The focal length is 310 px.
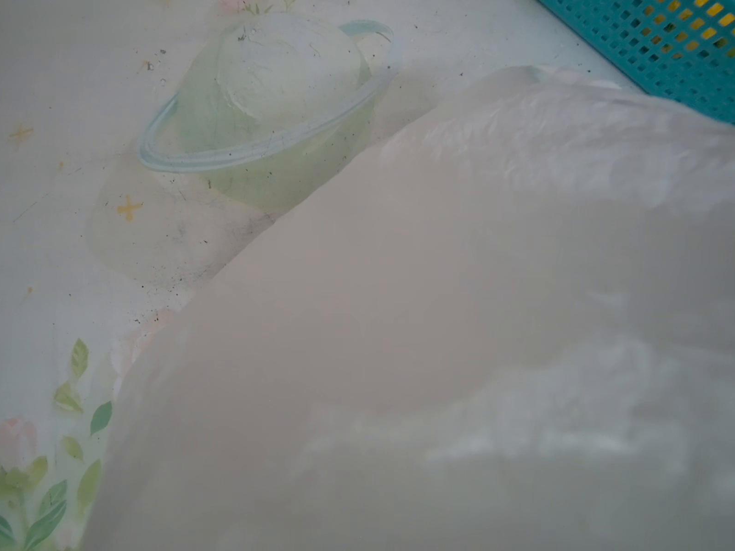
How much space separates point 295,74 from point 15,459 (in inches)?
16.58

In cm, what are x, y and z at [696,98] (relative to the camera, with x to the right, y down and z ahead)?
(28.6, -14.4, 27.9)

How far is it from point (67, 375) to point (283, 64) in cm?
34.5

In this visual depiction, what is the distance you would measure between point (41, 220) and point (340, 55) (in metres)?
0.332

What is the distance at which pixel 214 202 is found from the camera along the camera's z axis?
291mm

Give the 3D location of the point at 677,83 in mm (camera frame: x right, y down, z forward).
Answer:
(272, -158, 280)

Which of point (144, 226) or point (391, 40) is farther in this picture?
point (391, 40)

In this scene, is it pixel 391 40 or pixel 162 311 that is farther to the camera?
pixel 391 40

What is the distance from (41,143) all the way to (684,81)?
1.979 feet

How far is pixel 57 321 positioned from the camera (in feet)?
0.909

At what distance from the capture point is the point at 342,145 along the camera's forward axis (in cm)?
29.9

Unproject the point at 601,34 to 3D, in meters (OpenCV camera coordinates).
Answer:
(0.219, -0.212, 0.294)

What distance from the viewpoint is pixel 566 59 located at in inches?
12.27

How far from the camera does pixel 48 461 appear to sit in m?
0.266

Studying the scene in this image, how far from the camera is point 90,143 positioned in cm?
29.3

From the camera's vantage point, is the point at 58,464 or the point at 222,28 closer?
the point at 58,464

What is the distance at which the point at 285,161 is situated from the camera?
29.6 centimetres

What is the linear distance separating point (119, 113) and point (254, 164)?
0.490 ft

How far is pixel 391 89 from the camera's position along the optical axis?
1.005 feet

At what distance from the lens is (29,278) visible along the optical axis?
0.280 m

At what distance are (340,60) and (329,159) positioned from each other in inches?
3.93
